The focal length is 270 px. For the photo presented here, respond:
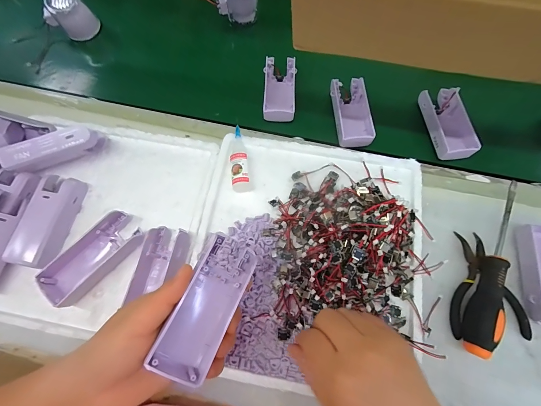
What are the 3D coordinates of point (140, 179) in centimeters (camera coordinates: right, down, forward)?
(-16.9, -3.0, 35.1)

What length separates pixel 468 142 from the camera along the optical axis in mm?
360

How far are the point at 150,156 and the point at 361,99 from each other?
309mm

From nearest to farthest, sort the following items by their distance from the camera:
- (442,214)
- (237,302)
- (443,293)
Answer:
1. (237,302)
2. (443,293)
3. (442,214)

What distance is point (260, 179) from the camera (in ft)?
1.126

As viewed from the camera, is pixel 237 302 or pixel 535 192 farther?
pixel 535 192

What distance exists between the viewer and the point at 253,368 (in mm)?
273

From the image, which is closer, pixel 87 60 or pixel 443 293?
pixel 443 293

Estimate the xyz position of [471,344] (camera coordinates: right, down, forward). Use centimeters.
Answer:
(20.7, 14.6, 27.9)

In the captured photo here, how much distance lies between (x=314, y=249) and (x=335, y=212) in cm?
4.6

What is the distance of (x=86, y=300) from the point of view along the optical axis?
305 mm

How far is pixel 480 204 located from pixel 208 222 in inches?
13.55

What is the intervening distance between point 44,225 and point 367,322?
14.01 inches

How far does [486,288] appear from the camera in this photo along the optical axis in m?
0.289

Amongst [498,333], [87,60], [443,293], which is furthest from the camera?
[87,60]

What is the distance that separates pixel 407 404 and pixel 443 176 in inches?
11.13

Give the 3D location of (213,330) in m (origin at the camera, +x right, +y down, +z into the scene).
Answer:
(-0.043, 0.097, 0.206)

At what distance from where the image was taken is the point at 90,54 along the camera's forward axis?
1.676 ft

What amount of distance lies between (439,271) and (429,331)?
0.068m

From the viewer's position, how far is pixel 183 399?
283 millimetres

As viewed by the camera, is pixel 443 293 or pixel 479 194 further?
pixel 479 194

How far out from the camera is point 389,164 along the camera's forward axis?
0.345 m

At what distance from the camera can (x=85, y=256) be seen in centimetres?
31.5
